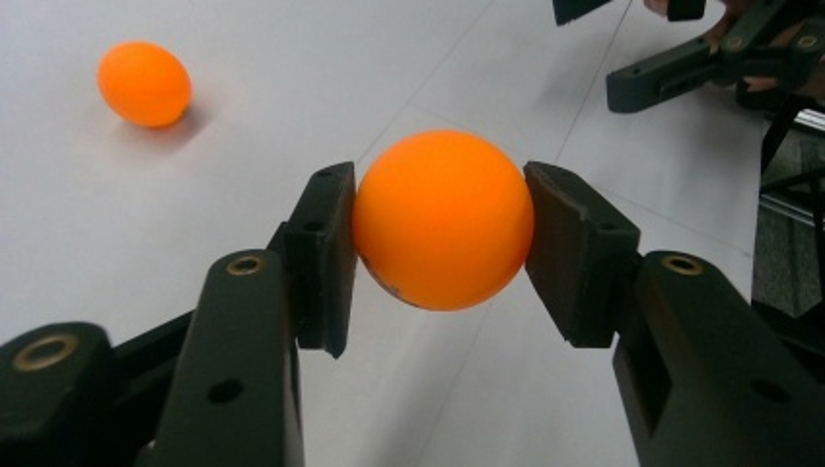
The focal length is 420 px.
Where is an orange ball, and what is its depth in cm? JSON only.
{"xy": [442, 211], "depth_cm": 9.5}
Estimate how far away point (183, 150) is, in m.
0.215
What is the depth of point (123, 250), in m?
0.182
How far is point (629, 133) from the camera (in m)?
0.259
